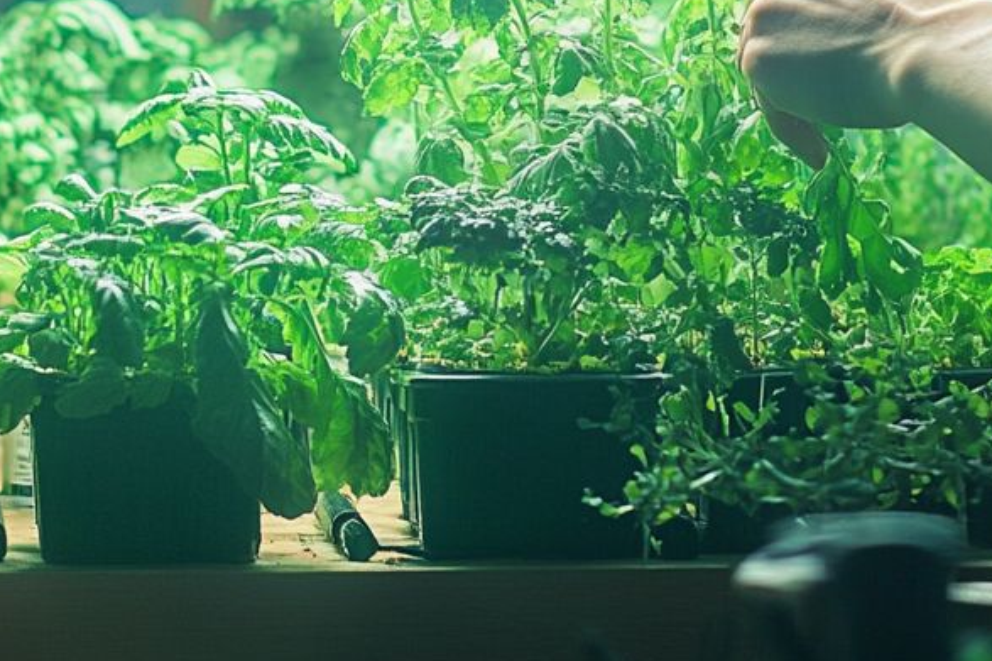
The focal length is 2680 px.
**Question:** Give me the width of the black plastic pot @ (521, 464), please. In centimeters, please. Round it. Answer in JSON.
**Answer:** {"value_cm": 10}

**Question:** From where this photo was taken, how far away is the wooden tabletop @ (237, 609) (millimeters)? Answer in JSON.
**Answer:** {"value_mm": 1197}

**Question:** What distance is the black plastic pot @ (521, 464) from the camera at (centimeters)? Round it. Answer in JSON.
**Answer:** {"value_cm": 123}

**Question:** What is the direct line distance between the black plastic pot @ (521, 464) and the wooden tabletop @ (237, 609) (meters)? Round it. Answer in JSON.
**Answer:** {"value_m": 0.14}

